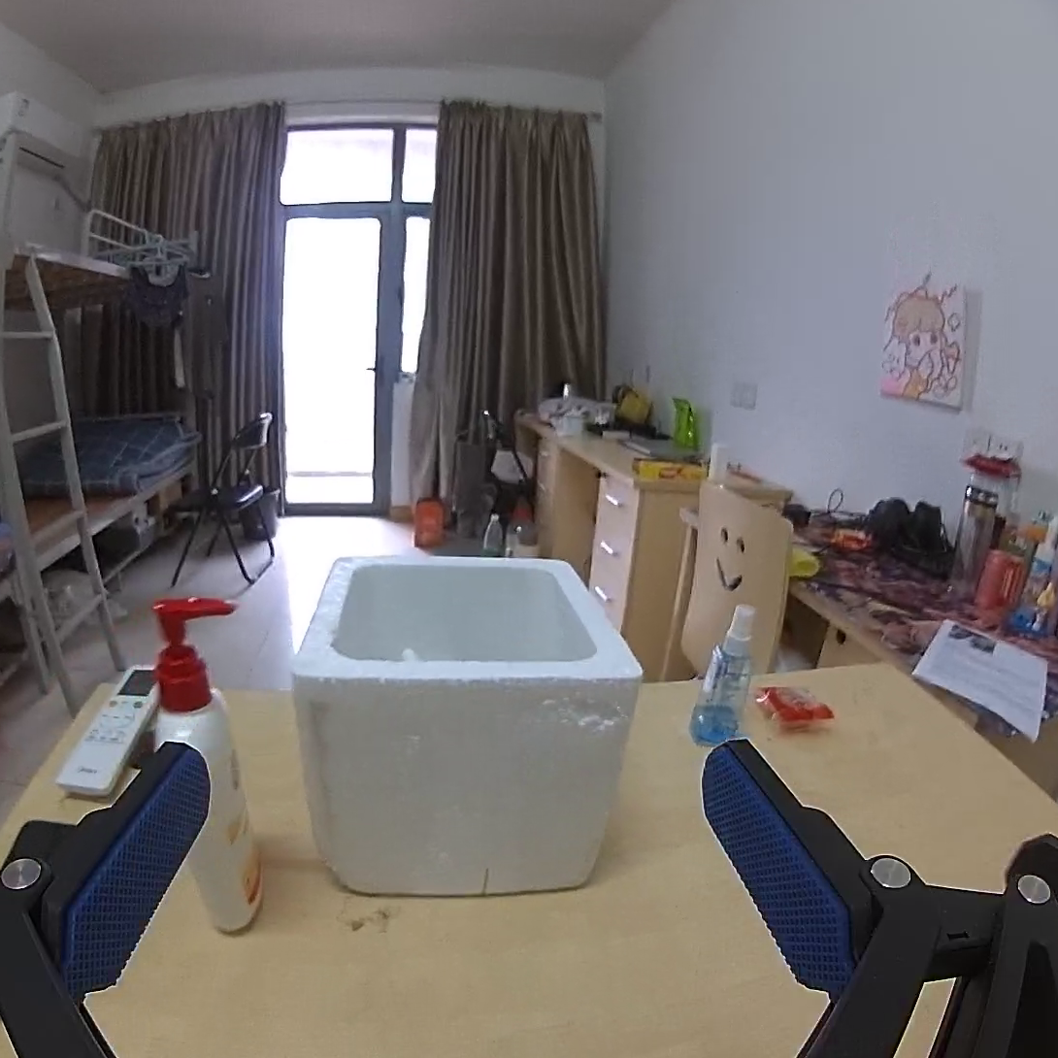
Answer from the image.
The physical width of the white foam box comes out to 171 millimetres.
Of the small red soft packet and the red cap, the lower depth value goes to the red cap.
Looking at the pale wooden table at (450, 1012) and the white remote, the one further back is the white remote.
The distance from the camera to the blue spray bottle is 472 millimetres.
